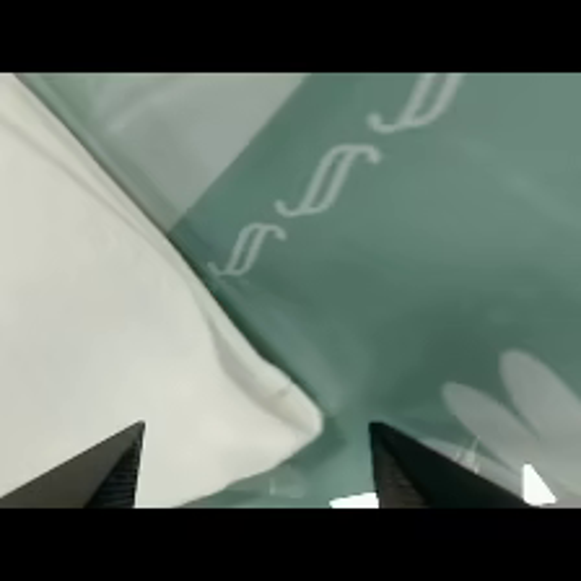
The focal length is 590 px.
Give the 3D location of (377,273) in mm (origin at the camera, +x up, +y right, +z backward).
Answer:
(13, 33, -157)

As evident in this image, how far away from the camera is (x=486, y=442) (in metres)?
0.17

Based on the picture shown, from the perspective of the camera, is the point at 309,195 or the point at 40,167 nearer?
the point at 309,195

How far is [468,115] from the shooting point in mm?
126

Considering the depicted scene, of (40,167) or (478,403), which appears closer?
(478,403)

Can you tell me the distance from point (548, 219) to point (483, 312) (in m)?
0.03

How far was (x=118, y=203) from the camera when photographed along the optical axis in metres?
0.21

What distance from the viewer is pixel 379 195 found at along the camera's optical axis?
0.15m

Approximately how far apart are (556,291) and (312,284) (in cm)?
6.4

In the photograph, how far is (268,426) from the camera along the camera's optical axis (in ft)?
0.73

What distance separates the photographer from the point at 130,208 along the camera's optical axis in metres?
0.20

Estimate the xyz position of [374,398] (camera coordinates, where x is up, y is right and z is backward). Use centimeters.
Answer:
(-2.3, 3.7, -18.1)

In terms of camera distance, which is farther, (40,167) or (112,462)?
(40,167)

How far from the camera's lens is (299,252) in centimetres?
17.0

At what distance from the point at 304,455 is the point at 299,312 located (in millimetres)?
63

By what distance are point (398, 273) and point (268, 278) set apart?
4.4cm

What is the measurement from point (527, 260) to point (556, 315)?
0.048ft

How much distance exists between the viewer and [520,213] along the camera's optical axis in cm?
13.0

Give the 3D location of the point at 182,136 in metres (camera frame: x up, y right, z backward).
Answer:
(0.055, -0.020, -0.174)

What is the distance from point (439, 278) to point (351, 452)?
7.6 cm

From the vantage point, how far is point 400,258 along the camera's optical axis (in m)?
0.15
